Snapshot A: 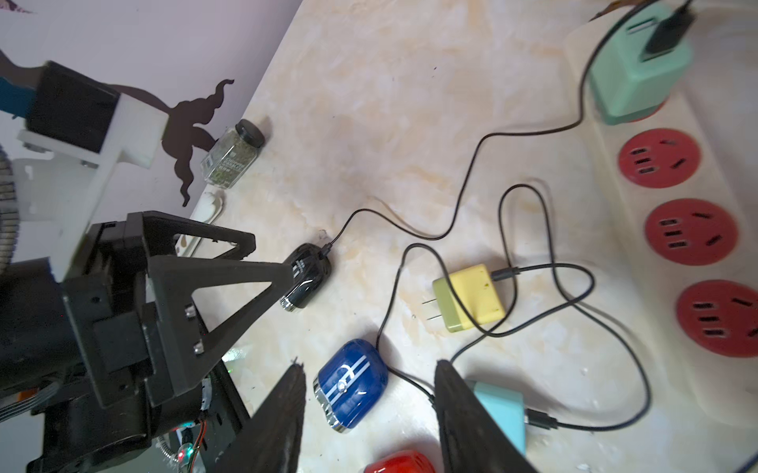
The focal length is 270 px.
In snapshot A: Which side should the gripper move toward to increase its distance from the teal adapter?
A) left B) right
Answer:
A
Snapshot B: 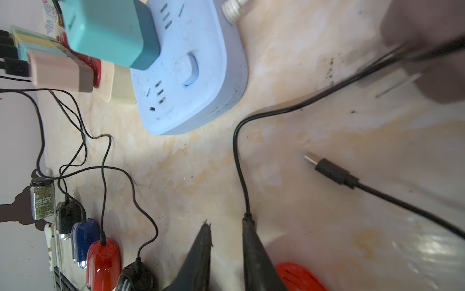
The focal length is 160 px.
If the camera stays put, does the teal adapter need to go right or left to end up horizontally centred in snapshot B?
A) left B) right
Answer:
B
